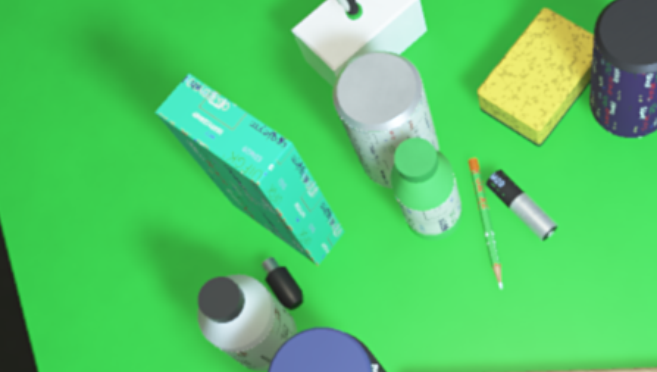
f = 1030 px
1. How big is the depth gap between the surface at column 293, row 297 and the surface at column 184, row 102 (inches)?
4.3
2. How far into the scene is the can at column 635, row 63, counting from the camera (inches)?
27.9
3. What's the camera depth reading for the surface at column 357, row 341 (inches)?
26.2
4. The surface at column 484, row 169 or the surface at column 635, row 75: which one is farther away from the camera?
surface at column 484, row 169
